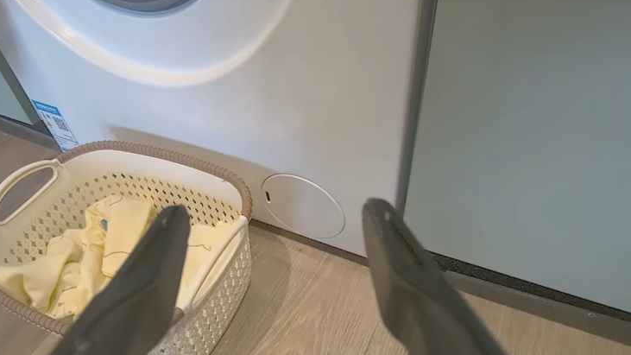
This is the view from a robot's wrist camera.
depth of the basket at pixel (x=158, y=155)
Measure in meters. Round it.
0.53 meters.

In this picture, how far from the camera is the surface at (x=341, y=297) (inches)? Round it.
21 inches.

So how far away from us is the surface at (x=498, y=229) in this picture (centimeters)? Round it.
42 centimeters.

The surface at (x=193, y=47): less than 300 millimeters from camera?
Nope.

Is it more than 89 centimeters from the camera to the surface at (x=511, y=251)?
Nope.

